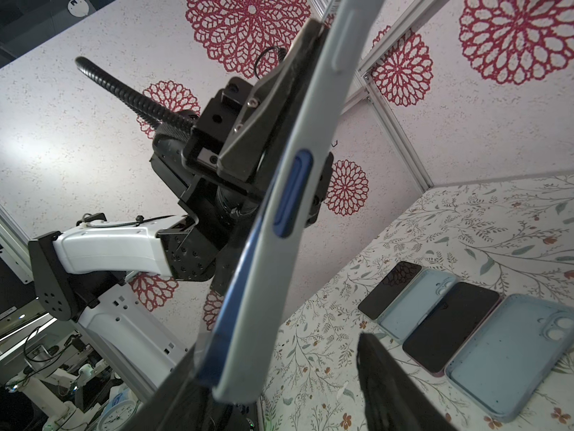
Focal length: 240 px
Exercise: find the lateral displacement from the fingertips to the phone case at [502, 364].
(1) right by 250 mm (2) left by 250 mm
1
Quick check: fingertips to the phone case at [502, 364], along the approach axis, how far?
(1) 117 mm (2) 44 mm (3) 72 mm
1
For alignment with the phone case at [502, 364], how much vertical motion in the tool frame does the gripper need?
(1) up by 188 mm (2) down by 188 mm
2
